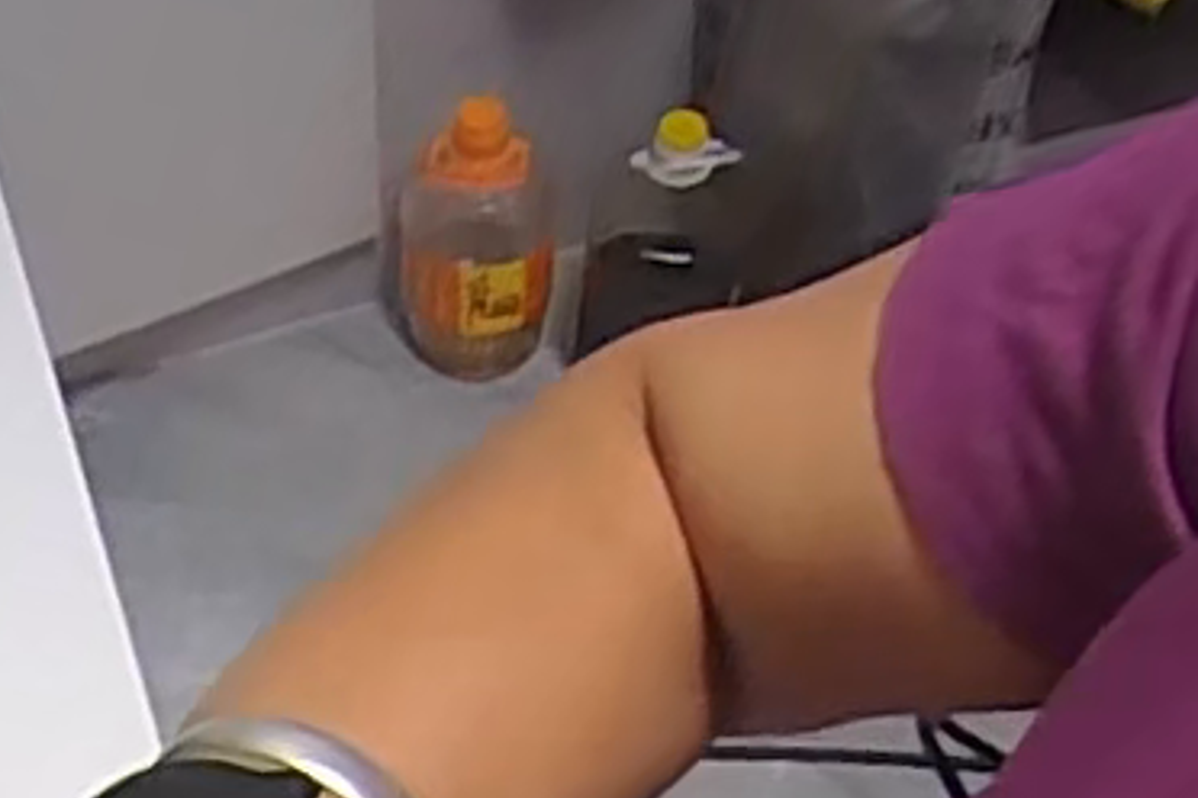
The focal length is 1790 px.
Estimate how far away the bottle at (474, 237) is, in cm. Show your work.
Edge pixels: (476, 95), (474, 380)
Actual span ≈ 27.3 cm
Span in pixels = √((476 - 474)² + (380 - 95)²) = 285 px
Distance from the camera = focal length · actual span / span in pixels = 1790 · 27.3 / 285 = 171.5 cm
